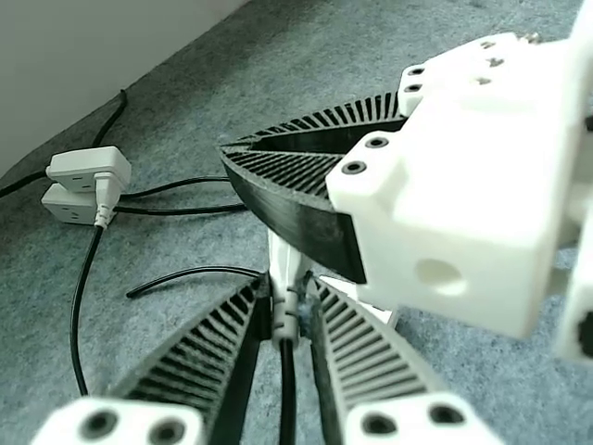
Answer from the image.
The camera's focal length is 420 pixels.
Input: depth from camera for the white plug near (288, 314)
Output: Roughly 0.126 m.
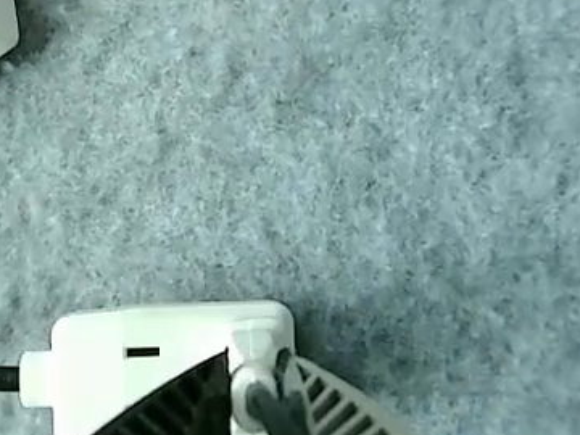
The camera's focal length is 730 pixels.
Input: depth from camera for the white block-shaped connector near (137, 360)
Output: Roughly 0.176 m.
